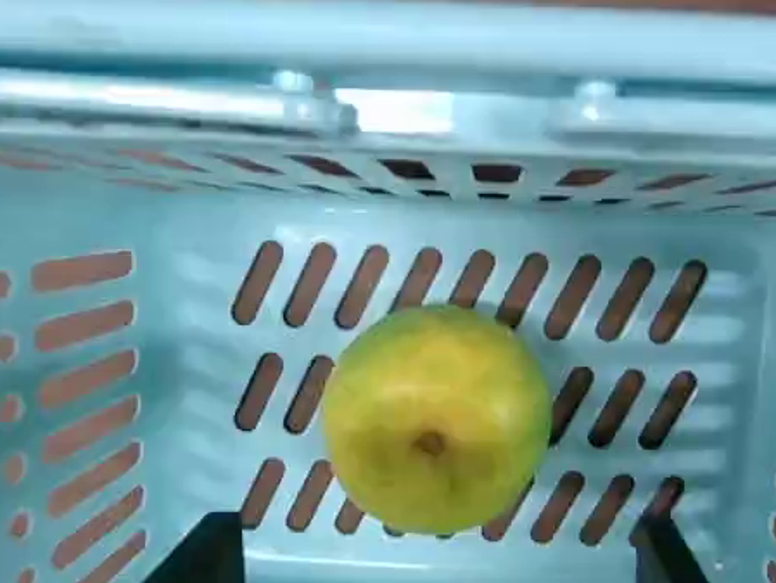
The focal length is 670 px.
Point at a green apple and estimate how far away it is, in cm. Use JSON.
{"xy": [439, 417], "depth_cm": 21.8}
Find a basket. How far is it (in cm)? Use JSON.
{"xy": [616, 28], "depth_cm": 9.1}
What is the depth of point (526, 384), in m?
0.228
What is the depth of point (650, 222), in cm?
27.1
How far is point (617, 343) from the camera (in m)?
0.281
